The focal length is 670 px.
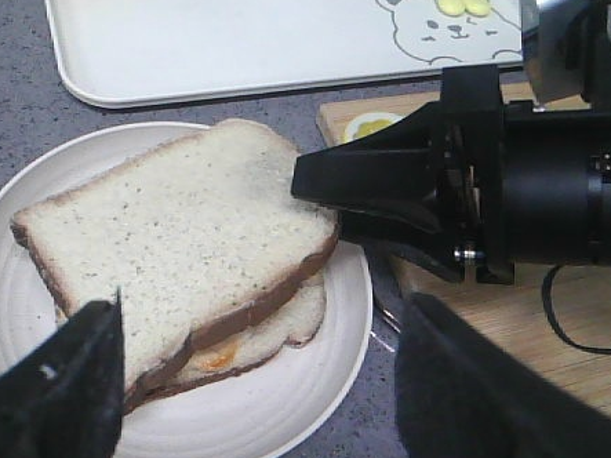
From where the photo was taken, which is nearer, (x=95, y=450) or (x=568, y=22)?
(x=95, y=450)

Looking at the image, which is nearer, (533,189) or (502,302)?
(533,189)

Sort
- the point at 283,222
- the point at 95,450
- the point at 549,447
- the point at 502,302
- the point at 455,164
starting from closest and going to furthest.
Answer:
1. the point at 549,447
2. the point at 95,450
3. the point at 455,164
4. the point at 283,222
5. the point at 502,302

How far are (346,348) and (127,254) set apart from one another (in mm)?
114

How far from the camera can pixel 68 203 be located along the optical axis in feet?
1.046

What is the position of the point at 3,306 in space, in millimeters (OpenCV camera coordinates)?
(-142, 37, 314)

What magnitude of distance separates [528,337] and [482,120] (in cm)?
16.8

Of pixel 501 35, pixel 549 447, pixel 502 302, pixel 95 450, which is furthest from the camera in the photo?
pixel 501 35

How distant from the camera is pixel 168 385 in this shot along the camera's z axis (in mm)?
305

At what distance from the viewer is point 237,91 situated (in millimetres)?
436

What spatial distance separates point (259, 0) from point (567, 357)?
32.8 cm

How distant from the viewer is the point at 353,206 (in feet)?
0.963

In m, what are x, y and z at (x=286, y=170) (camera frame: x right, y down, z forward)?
(-0.010, -0.031, 0.356)

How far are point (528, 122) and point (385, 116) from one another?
0.595ft

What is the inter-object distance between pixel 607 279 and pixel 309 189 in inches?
7.84

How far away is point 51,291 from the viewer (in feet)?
1.010

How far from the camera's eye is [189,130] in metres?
0.381

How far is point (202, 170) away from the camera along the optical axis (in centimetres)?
34.9

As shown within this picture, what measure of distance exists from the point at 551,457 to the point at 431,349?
0.029 metres

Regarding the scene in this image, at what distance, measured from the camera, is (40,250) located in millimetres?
303

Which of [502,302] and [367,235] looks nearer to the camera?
[367,235]

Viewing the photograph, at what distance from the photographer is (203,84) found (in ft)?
1.455

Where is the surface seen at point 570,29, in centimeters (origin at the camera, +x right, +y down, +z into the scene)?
(10.6, -8.0, 27.6)
